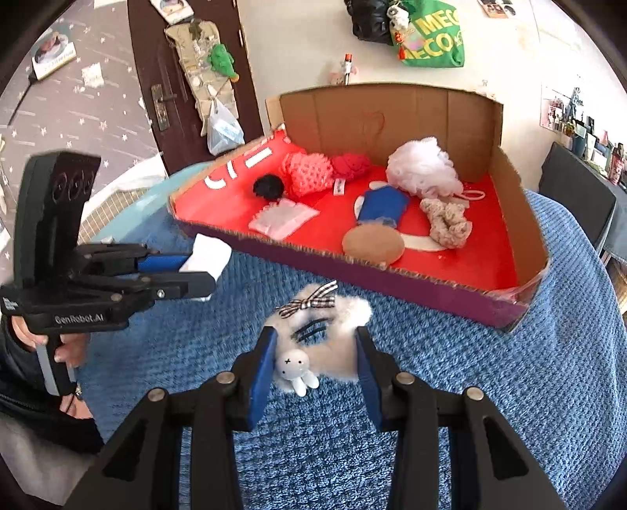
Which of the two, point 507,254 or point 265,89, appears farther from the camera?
point 265,89

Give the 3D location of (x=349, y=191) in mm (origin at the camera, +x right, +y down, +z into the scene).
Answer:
(46, -104, 293)

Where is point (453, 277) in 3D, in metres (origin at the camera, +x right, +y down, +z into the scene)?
(0.113, 0.004, 0.172)

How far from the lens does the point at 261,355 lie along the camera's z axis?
93 millimetres

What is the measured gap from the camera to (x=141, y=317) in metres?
0.196

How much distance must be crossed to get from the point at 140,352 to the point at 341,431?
179mm

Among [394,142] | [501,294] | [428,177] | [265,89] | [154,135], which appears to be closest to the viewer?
[501,294]

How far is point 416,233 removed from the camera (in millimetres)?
219

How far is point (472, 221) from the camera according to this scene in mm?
223

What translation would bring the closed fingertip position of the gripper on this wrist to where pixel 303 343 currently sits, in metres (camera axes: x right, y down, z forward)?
(-0.007, 0.001, -0.004)

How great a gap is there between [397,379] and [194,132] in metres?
1.429

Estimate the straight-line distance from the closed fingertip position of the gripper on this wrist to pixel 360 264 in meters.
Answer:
0.053

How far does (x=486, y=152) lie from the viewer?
0.242 metres

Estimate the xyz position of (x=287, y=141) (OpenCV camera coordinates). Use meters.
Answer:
(-0.048, -0.239, 0.390)

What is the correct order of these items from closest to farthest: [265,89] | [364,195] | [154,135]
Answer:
[364,195], [154,135], [265,89]

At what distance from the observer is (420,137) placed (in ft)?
0.936

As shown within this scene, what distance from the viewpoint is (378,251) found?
195mm

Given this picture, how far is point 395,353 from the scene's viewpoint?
0.468 feet

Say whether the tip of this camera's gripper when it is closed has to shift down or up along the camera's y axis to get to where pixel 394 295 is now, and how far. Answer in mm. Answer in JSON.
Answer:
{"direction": "up", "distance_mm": 20}

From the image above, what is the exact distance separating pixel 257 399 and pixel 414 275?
10.4 cm

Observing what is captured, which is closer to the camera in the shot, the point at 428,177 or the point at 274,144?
the point at 428,177

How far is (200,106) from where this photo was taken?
3.119ft

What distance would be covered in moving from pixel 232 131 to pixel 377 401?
136.1cm

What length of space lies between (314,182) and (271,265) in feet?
0.405

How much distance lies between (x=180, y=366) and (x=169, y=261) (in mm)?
82

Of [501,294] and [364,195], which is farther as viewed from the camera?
[364,195]

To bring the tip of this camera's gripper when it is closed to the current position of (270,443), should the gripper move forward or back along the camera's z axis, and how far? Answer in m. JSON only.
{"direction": "back", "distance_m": 0.018}
